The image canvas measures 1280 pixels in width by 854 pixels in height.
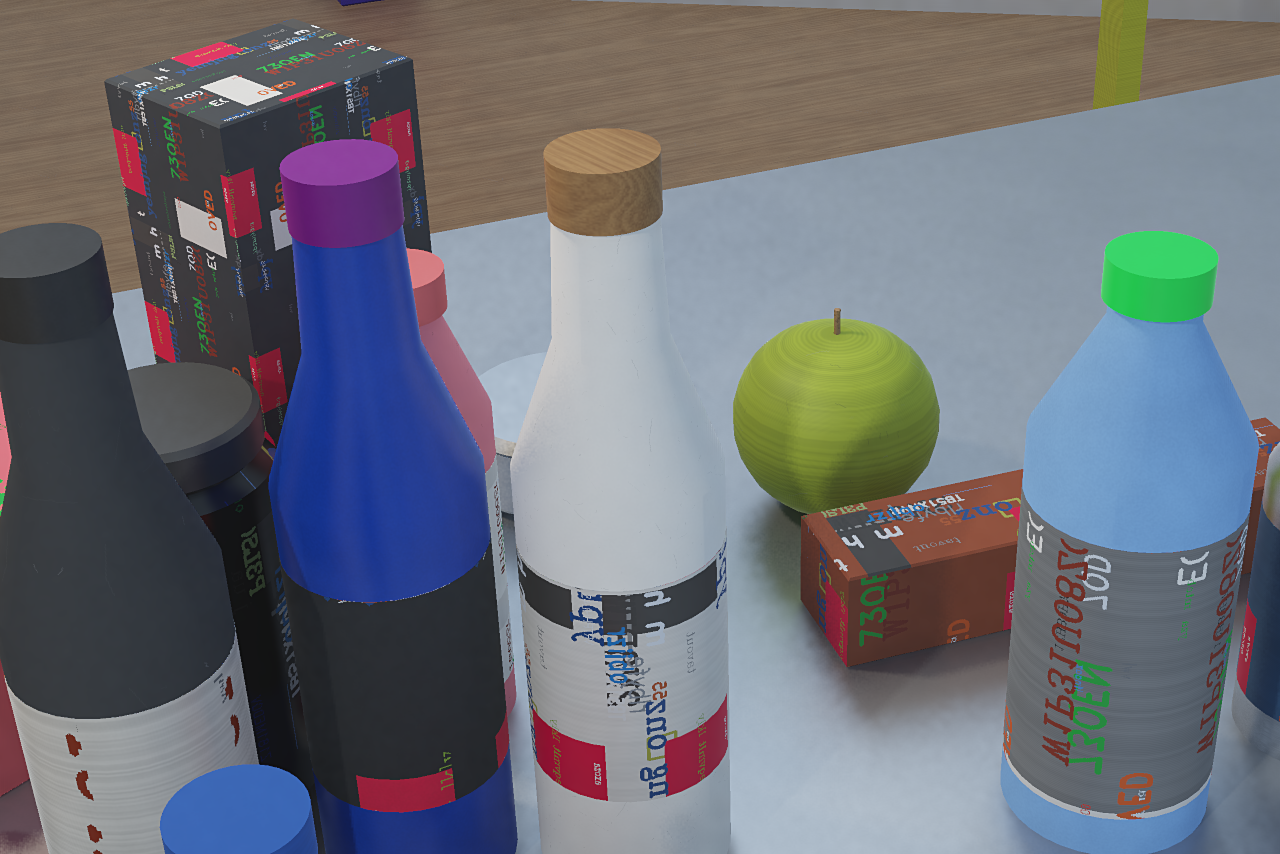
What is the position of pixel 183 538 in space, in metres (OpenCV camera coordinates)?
(-0.115, 0.028, 0.494)

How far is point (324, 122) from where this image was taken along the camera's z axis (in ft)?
2.000

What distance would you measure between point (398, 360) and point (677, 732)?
0.449 feet

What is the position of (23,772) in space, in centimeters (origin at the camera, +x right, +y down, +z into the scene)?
(-20.3, 11.4, 64.7)

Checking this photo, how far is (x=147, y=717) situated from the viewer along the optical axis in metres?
0.497

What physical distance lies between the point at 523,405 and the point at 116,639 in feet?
1.039

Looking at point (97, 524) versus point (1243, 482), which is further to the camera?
point (1243, 482)

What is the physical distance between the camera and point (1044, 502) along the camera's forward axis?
0.557m

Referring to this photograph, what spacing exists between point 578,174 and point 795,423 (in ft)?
0.846

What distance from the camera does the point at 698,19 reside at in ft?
11.621

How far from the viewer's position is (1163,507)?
0.536m

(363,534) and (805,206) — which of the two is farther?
(805,206)

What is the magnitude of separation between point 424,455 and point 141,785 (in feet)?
0.367

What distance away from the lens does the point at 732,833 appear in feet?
2.021

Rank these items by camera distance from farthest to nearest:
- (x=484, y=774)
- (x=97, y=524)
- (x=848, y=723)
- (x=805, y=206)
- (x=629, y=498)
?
(x=805, y=206) → (x=848, y=723) → (x=484, y=774) → (x=629, y=498) → (x=97, y=524)

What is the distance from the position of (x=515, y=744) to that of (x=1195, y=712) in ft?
0.725

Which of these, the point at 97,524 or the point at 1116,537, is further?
the point at 1116,537

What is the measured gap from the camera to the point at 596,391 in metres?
0.515

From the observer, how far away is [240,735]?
52.6cm

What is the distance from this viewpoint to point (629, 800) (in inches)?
22.46

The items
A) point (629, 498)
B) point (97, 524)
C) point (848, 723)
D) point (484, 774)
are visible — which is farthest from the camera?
point (848, 723)

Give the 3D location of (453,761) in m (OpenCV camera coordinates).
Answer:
(-0.054, 0.097, 0.567)

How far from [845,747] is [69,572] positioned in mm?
278
